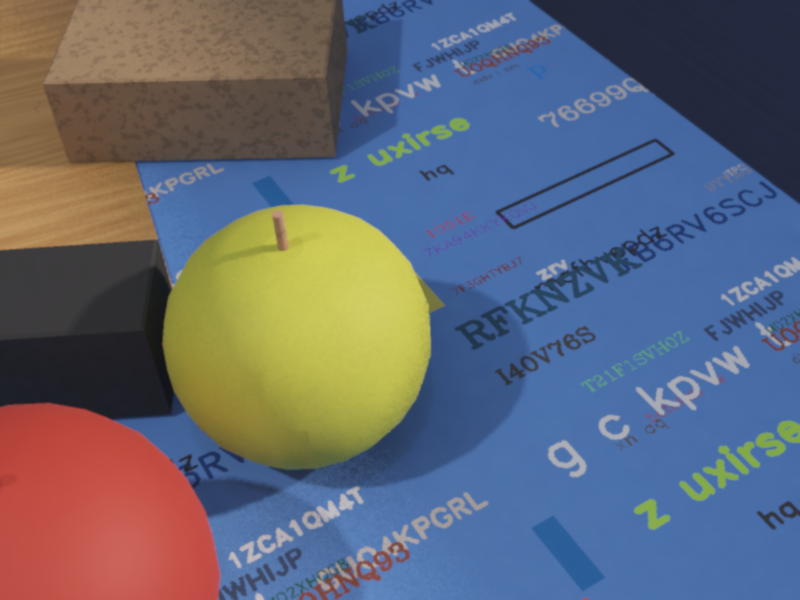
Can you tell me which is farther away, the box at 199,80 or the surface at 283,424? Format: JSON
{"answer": "box at 199,80"}
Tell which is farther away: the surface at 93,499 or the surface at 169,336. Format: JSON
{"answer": "surface at 169,336"}
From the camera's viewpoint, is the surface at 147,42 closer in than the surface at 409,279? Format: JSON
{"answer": false}
